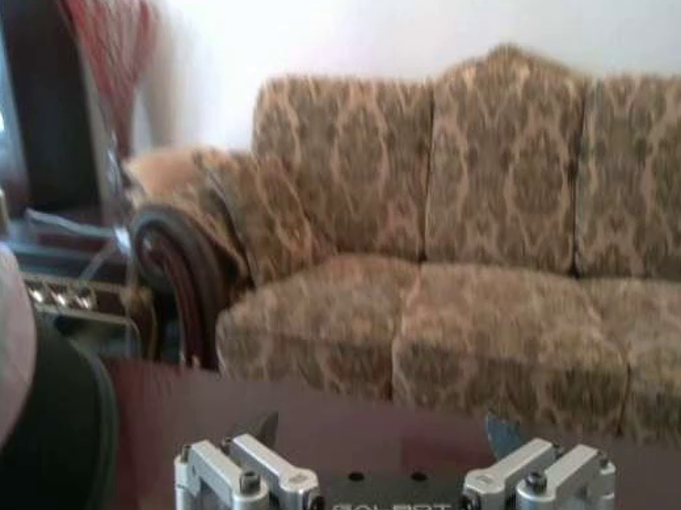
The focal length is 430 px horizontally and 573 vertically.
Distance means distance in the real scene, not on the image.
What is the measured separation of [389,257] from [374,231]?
102 millimetres

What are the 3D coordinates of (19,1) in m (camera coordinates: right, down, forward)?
(-1.523, -0.898, 2.117)

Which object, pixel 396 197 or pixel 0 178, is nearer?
pixel 396 197

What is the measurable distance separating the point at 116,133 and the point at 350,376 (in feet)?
5.622

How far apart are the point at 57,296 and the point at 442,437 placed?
1594mm

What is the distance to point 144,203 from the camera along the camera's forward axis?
137.6cm

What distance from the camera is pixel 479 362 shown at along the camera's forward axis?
106.2 centimetres

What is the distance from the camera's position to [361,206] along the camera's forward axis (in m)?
1.750

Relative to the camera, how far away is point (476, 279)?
1451mm

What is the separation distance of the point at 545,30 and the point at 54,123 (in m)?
2.420

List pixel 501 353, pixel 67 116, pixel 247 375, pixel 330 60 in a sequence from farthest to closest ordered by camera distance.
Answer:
pixel 67 116
pixel 330 60
pixel 247 375
pixel 501 353

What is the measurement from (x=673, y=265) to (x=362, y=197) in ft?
3.695

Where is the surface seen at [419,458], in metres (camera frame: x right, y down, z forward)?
(0.122, 0.235, 0.643)

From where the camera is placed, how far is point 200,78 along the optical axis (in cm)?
226.9

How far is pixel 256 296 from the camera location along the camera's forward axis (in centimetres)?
135.3

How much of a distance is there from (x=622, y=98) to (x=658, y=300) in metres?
0.564

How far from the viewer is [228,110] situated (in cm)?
225.1

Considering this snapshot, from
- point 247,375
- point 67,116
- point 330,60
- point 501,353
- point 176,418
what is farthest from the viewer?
point 67,116

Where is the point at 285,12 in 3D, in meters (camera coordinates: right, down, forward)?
(-0.259, -0.867, 2.082)

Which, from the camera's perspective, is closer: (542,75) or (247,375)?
(247,375)

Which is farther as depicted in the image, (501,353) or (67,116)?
(67,116)

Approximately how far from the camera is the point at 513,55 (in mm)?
1741

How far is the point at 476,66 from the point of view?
1.696 meters
